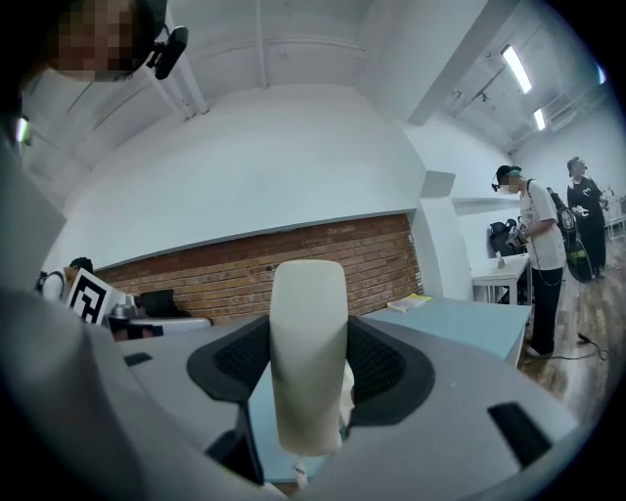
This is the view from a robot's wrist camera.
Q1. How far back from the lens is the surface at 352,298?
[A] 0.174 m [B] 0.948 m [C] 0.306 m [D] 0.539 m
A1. [B]

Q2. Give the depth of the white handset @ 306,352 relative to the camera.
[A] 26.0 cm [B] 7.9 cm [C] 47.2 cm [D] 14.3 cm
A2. [B]

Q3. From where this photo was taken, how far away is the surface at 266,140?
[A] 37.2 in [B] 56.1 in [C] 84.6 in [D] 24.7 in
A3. [A]

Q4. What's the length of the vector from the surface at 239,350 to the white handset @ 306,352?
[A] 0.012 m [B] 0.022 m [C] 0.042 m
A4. [C]

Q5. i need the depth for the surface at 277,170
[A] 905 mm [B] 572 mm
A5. [A]

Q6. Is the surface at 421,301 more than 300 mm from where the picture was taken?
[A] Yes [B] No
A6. [A]

